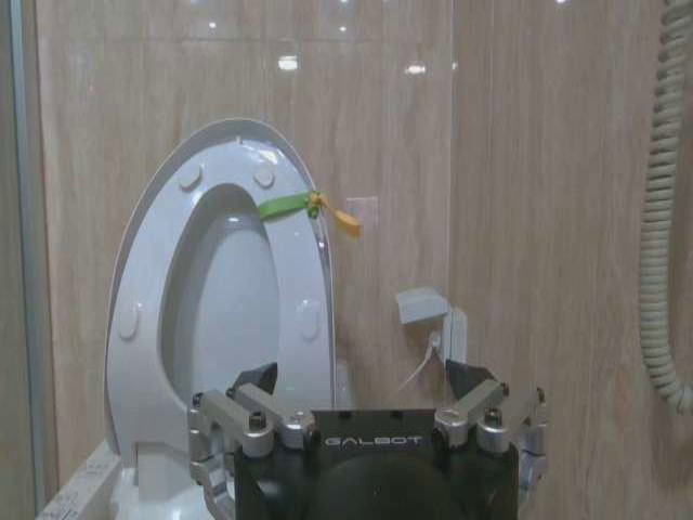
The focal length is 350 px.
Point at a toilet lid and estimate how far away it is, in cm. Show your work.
Position in the image: (222, 293)
Opposite edges: (111, 294), (330, 286)
Size in pixels = √((330 - 111)² + (294 - 286)²) = 219 px
Actual size ≈ 36.7 cm
Depth = focal length · actual size / size in pixels = 350 · 36.7 / 219 = 58.7 cm
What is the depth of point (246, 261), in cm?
64.9
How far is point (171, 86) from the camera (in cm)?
90.0
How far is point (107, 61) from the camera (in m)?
0.900
